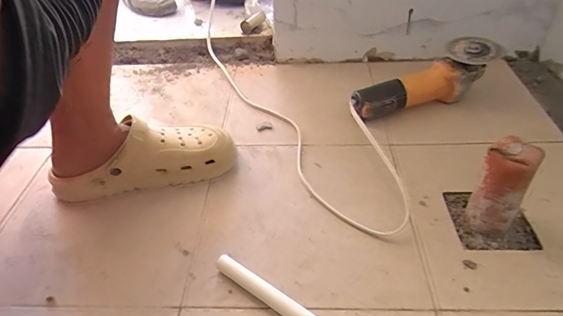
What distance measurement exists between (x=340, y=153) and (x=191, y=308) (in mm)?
331

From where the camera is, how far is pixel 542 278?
461mm

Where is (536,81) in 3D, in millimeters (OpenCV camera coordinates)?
(514, -154, 782)

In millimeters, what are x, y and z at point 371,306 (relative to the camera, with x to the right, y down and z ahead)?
(105, 174, 455)

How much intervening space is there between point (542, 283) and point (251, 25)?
2.634ft

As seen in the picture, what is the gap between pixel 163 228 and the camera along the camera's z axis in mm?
553

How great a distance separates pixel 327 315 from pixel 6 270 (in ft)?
1.389

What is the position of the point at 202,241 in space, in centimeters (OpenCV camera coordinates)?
(-10.8, 11.6, 53.5)

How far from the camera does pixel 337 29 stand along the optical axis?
2.643ft

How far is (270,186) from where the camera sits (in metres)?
0.608

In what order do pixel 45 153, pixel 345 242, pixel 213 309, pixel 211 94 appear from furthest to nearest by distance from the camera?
pixel 211 94 > pixel 45 153 > pixel 345 242 > pixel 213 309

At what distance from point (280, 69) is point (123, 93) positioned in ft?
1.110

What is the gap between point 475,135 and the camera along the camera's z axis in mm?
646

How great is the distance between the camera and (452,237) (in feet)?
1.706

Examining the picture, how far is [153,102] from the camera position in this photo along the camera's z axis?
78.9 cm

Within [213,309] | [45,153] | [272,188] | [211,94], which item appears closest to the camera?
[213,309]

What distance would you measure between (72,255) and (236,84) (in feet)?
1.523

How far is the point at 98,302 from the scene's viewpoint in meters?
0.470

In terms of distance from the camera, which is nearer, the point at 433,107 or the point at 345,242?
the point at 345,242

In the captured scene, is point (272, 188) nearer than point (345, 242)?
No

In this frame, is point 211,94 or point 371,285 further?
point 211,94

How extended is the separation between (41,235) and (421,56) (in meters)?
0.780

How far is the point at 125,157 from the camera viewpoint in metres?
0.565
